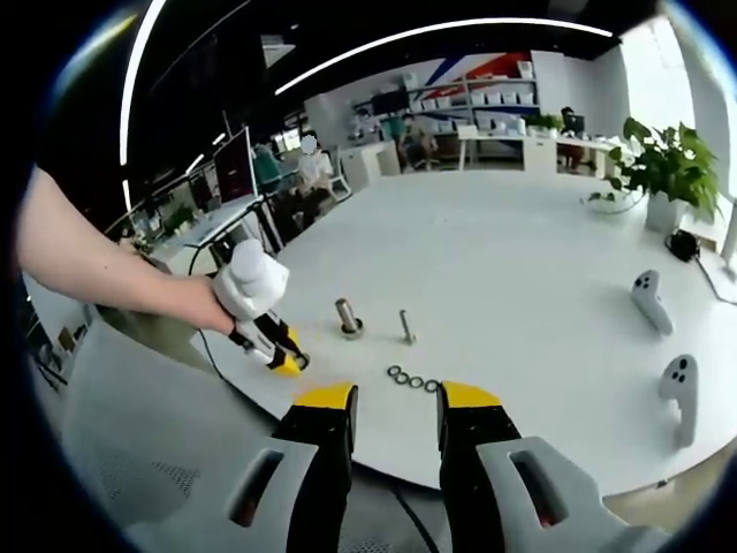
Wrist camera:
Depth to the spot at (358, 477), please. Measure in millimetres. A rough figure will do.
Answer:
195
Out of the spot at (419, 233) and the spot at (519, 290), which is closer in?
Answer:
spot at (519, 290)
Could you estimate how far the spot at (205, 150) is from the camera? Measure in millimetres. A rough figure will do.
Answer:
3723
